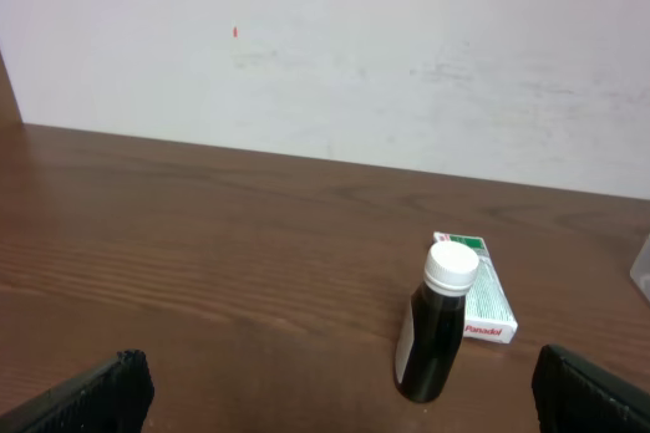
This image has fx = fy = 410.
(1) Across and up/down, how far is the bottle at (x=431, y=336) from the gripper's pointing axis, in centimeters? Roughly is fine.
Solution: 6 centimeters right / 10 centimeters down
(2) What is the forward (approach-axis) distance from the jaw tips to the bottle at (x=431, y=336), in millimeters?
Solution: 123 millimeters
